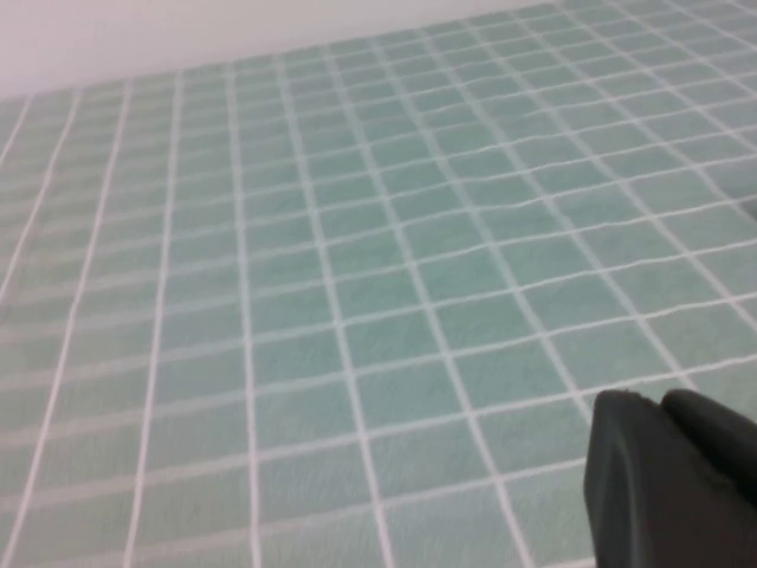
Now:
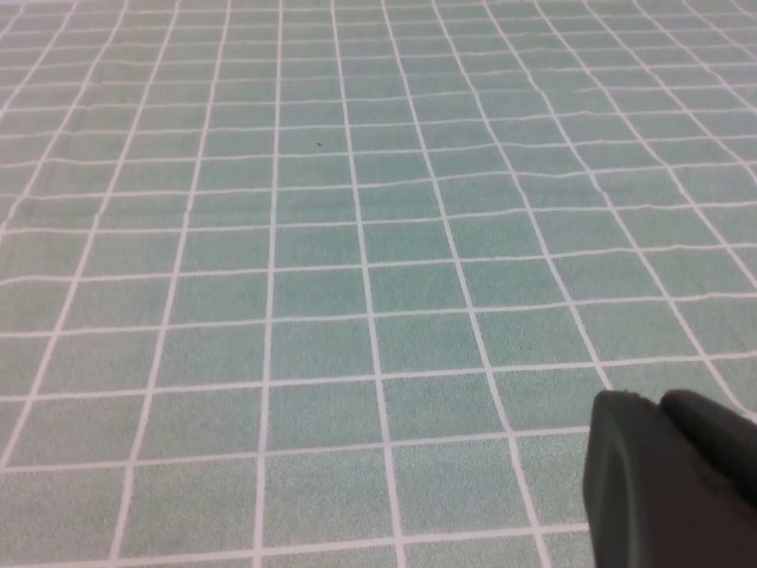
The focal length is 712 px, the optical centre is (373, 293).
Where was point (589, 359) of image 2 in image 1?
[567, 389]
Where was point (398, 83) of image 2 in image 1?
[351, 133]
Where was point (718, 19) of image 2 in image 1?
[655, 24]
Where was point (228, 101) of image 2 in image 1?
[188, 172]
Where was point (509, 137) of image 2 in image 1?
[464, 173]
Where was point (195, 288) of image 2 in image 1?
[175, 367]
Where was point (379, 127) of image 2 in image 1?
[338, 179]
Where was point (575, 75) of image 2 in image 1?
[521, 99]
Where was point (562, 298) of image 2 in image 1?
[534, 331]
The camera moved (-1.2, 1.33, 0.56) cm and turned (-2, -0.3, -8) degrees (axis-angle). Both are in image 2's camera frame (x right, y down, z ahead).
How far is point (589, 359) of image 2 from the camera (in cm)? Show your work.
Same point in image 1: (567, 389)
Lens distortion: small
Corrected for the turn = (567, 389) rotated by (2, 0.3, 8) degrees = (557, 390)
Disparity in x = 557 - 589 = -32 px
Pixels from centre = 557 - 373 = 184 px
Depth = (focal length × move right - pixels from centre × move ahead) / disparity = (712 × (-1.2) - 184 × 0.56) / (-32) = (-854.4 - 103.04) / (-32) = -957.44 / (-32) = 29.9 cm
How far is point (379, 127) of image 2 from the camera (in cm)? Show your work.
Same point in image 1: (338, 179)
Lens distortion: small
Corrected for the turn = (338, 179) rotated by (2, 0.3, 8) degrees = (360, 150)
Disparity in y = 150 - 127 = 23 px
Pixels from centre = 150 - 293 = -143 px
Depth = (focal length × move down - pixels from centre × move ahead) / disparity = (712 × 1.33 - (-143) × 0.56) / 23 = (946.96 - (-80.08)) / 23 = 1027.04 / 23 = 44.7 cm
